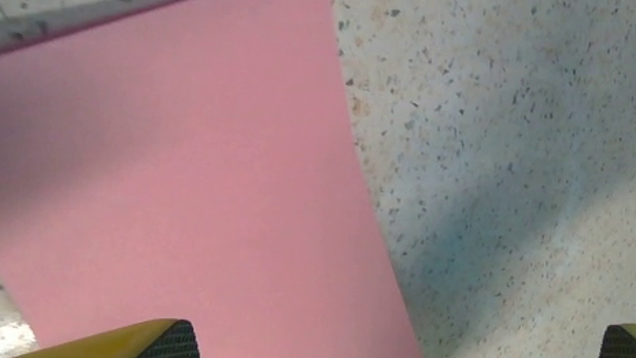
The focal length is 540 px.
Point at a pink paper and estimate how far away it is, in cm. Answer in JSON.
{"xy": [154, 163], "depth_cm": 12.7}
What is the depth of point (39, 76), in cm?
10.6
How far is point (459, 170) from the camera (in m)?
0.212
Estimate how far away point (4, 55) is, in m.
0.101
